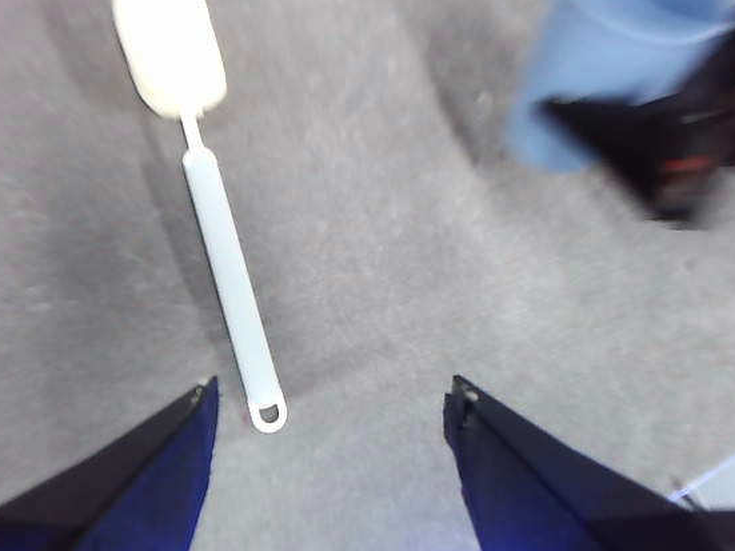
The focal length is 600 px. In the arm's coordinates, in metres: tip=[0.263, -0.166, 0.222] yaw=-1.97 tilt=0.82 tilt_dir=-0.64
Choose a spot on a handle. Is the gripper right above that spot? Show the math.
Handle: at (219, 231)
Where the gripper would land: (235, 491)
Offset right in the picture ≈ -0.020 m
Offset up in the picture ≈ 0.138 m
Picture right, in the arm's axes = (cos(yaw), sin(yaw)) = (cos(-1.97), sin(-1.97)) = (-0.389, -0.921)
Picture up, in the arm's axes = (-sin(yaw), cos(yaw)) = (0.921, -0.389)
Move = offset right × picture right + offset up × picture up = -0.020 × (-0.389, -0.921) + 0.138 × (0.921, -0.389) = (0.135, -0.035) m
Target = tip + move = (0.263, -0.166) + (0.135, -0.035) = (0.398, -0.201) m
Distance to move = √(0.135² + (-0.035)²) = 0.139 m
Lined up (within 0.02 m)? 0.139 ≥ 0.02, so no
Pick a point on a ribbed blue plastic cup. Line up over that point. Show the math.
Ribbed blue plastic cup: at (610, 44)
Where the gripper would land: (235, 491)
Offset right in the picture ≈ 0.138 m
Offset up in the picture ≈ 0.174 m
Picture right, in the arm's axes = (cos(yaw), sin(yaw)) = (cos(-1.97), sin(-1.97)) = (-0.389, -0.921)
Picture up, in the arm's axes = (-sin(yaw), cos(yaw)) = (0.921, -0.389)
Move = offset right × picture right + offset up × picture up = 0.138 × (-0.389, -0.921) + 0.174 × (0.921, -0.389) = (0.107, -0.195) m
Target = tip + move = (0.263, -0.166) + (0.107, -0.195) = (0.370, -0.361) m
Distance to move = √(0.107² + (-0.195)²) = 0.222 m
Lined up already (within 0.02 m)? 0.222 ≥ 0.02, so no
